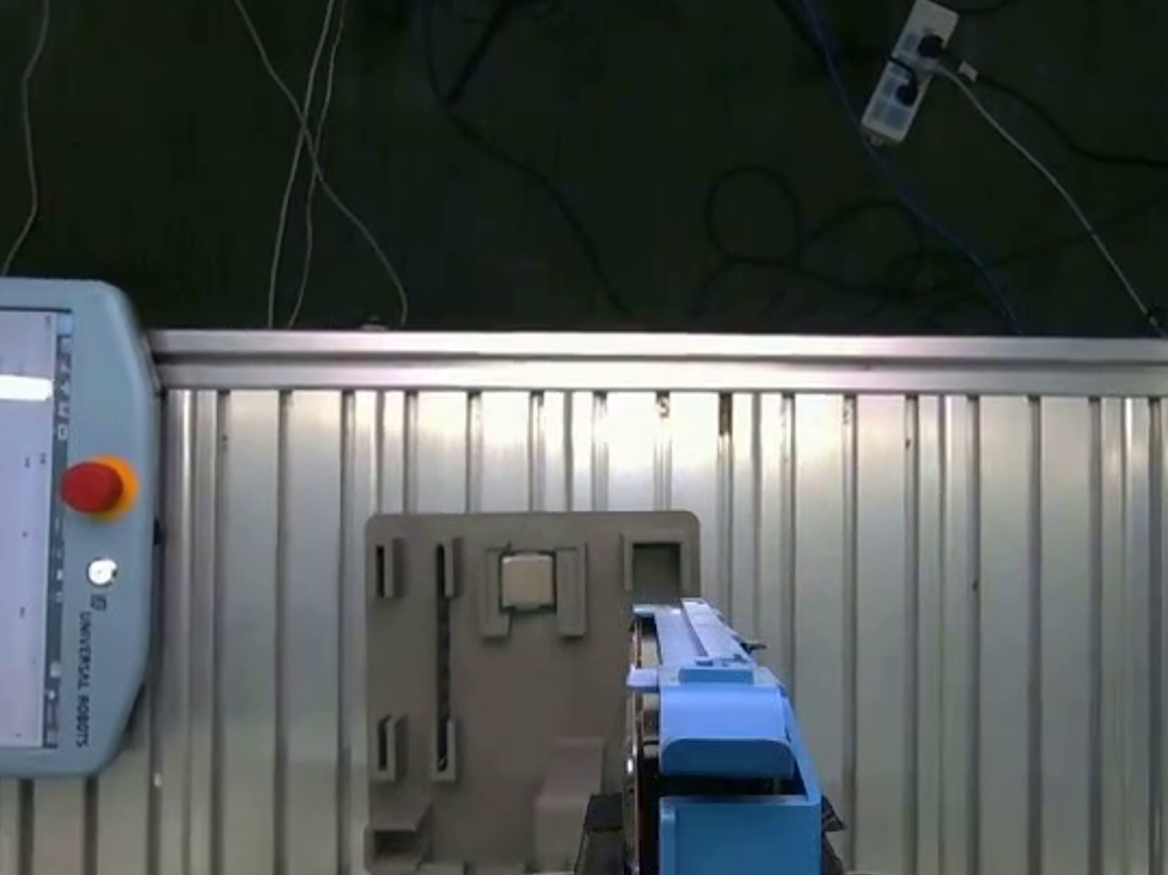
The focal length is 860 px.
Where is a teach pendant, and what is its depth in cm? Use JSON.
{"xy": [35, 538], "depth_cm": 50.8}
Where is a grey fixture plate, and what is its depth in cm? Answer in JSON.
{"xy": [512, 691], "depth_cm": 53.4}
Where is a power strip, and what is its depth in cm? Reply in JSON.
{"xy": [906, 72], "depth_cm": 139.4}
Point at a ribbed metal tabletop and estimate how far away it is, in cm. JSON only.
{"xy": [1043, 627], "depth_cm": 55.3}
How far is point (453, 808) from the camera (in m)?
0.53
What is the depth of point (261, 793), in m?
0.54
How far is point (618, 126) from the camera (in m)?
1.39
